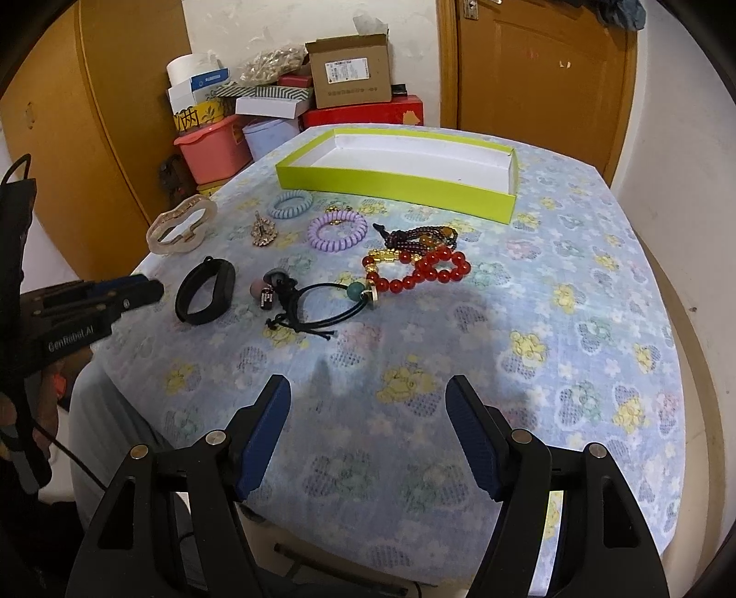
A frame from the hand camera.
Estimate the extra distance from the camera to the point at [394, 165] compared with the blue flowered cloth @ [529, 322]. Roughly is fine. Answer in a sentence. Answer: The gap is 161 millimetres.
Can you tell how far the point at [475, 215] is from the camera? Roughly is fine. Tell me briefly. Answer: 254 millimetres.
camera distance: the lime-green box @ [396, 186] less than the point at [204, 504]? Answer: No
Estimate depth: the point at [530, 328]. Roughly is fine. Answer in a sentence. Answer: I'd say 172 millimetres.
